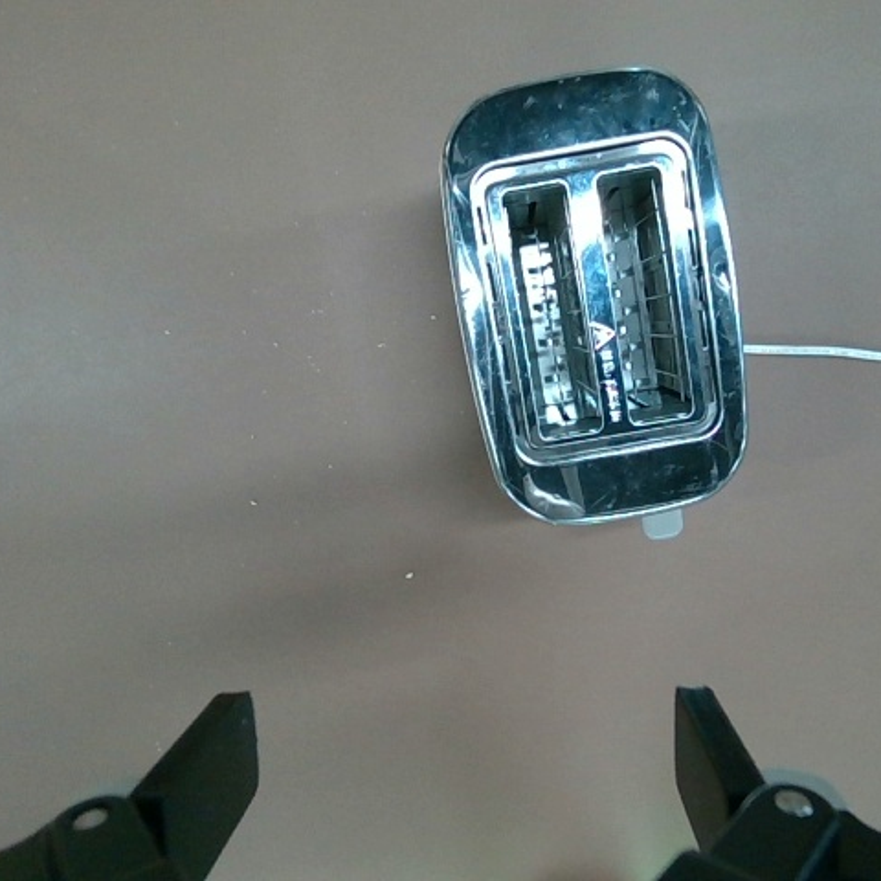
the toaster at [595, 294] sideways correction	Right 5.8 cm
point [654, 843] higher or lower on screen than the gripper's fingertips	Lower
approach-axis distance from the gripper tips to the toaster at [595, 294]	24.1 cm
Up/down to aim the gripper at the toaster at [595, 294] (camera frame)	Up
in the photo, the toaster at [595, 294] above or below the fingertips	Above
